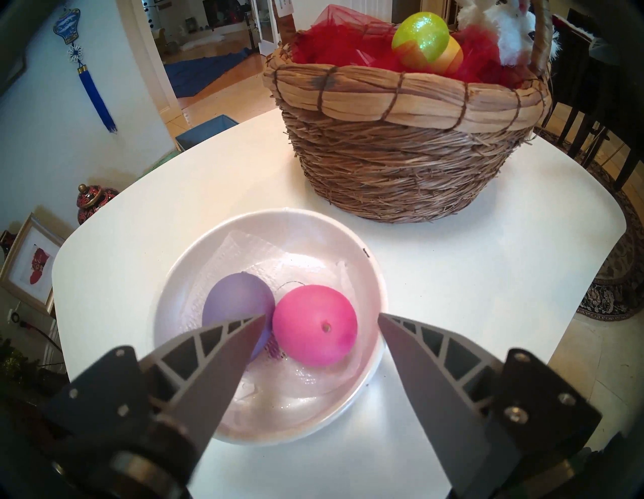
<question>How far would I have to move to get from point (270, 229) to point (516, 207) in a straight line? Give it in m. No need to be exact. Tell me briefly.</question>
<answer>Looks like 0.24 m.</answer>
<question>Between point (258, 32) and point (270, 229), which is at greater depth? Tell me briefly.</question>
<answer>Probably point (258, 32).</answer>
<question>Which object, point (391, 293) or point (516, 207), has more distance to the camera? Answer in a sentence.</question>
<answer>Point (516, 207) is the farther one.</answer>
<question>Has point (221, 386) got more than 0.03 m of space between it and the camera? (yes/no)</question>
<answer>yes</answer>
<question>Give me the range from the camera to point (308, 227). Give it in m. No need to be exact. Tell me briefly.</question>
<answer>0.17 m, roughly.</answer>
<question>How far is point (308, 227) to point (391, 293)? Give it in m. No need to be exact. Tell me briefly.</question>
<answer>roughly 0.08 m</answer>
